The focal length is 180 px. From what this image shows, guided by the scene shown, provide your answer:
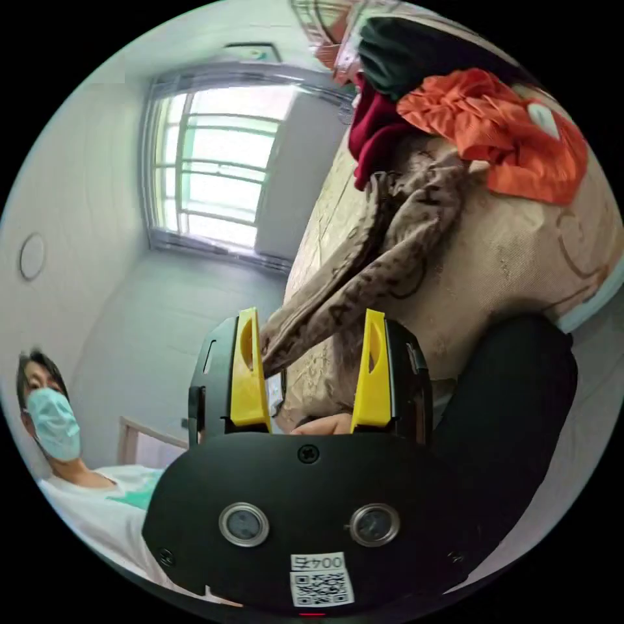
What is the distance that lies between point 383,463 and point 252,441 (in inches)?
1.61

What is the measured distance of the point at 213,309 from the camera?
2.738 meters

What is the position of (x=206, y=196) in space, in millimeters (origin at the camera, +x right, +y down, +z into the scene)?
(-1813, -2058, 2374)

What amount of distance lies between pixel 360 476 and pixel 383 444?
12 mm

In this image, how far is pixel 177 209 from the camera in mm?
2470

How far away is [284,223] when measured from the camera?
2.714 meters

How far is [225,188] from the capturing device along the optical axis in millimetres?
2287

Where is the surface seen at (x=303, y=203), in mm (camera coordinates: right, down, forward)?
(-128, -1714, 2430)

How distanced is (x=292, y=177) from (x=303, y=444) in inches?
113.83

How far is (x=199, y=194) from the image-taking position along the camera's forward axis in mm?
2326

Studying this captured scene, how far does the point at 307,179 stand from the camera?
83.84 inches

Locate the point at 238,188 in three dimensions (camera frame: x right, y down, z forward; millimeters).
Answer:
(-1166, -2032, 2310)

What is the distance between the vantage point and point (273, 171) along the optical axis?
2044 mm

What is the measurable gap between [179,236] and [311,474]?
415.8cm

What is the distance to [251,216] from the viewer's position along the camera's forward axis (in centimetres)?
269.9

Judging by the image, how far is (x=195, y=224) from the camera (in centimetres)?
277.8
